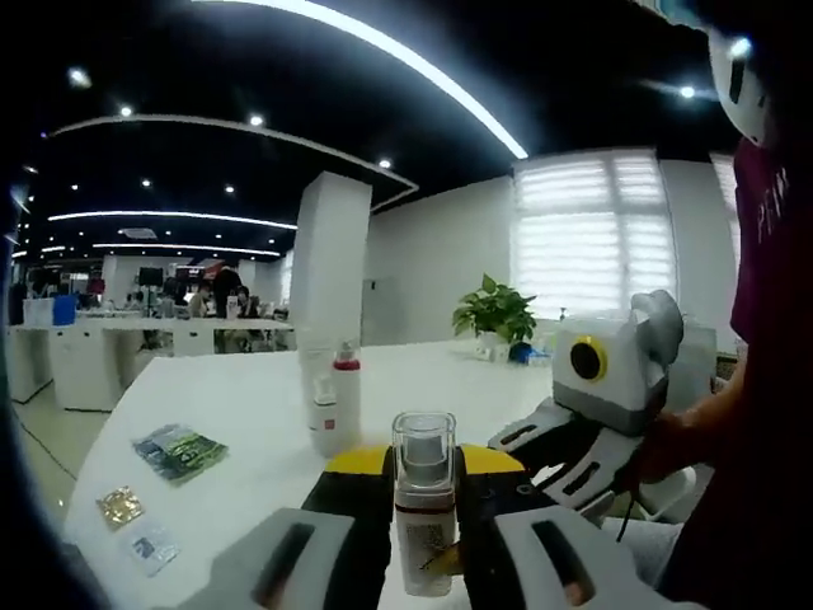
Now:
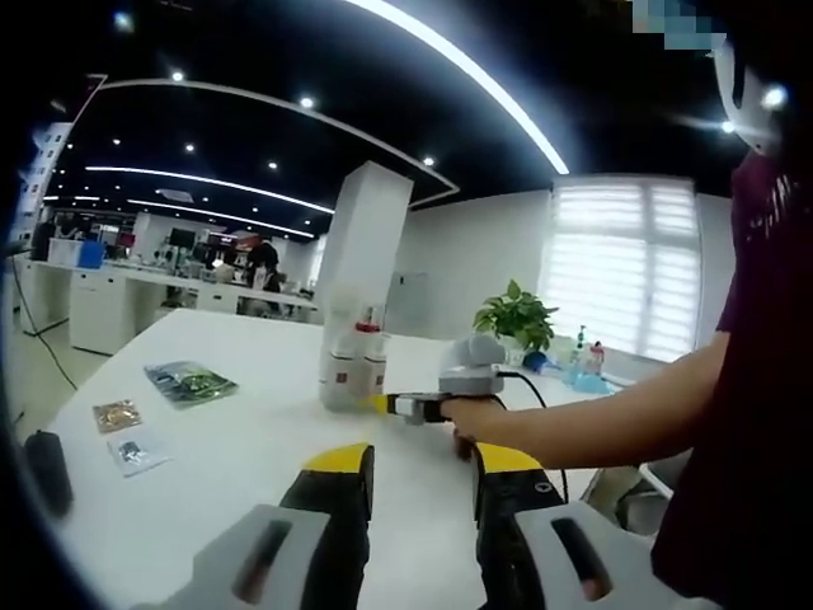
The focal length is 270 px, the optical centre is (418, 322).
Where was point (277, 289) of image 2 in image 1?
[251, 314]
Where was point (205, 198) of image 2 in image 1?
[167, 232]
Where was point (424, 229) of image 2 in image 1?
[389, 232]
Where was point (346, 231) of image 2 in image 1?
[311, 247]
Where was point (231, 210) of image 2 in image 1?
[195, 240]
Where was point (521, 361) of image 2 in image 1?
[507, 355]
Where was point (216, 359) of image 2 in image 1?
[200, 415]
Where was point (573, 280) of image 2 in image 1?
[545, 261]
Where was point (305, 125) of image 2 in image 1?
[256, 143]
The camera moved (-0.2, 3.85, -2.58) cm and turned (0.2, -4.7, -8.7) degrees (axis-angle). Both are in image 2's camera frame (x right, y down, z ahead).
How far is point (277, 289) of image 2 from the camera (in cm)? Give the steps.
Same point in image 1: (251, 314)
Lens distortion: too large to triangulate
Estimated depth ≈ 297.7 cm
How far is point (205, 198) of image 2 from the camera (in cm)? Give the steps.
Same point in image 1: (167, 232)
Lens distortion: too large to triangulate
Estimated depth ≈ 389.0 cm
